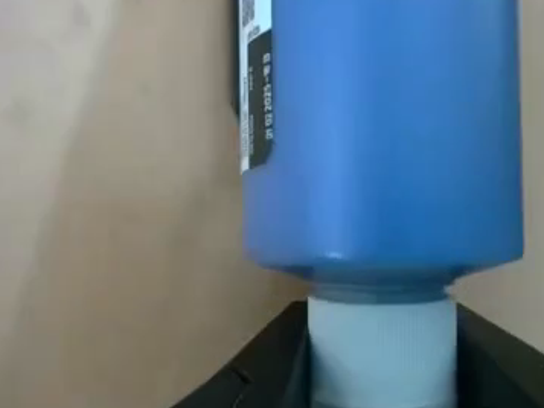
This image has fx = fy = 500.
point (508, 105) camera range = 8 centimeters
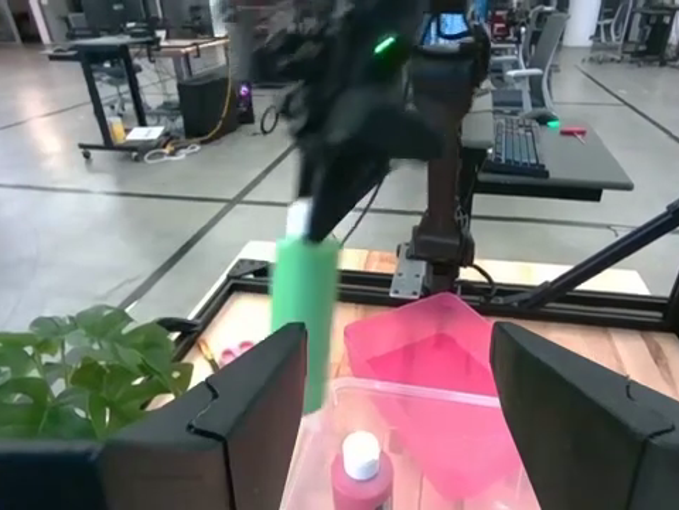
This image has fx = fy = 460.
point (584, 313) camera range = 70 centimeters
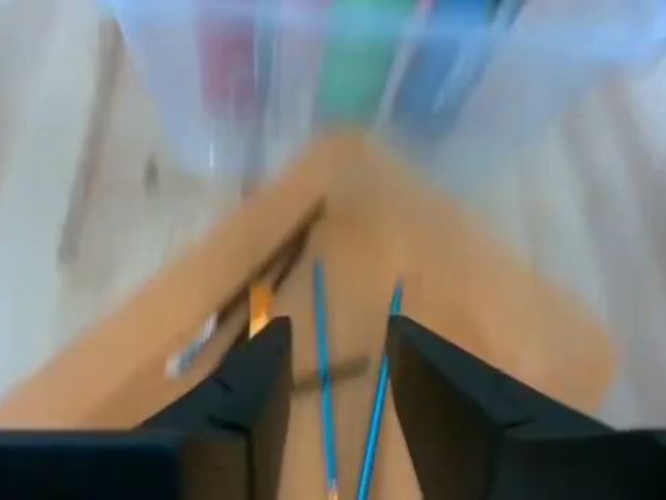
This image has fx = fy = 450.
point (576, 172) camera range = 34 centimeters
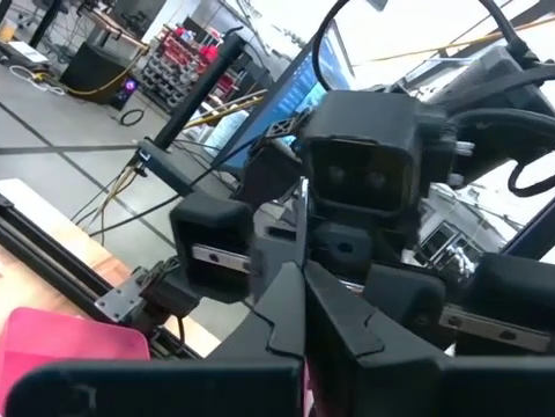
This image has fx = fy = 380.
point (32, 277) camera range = 59 centimeters
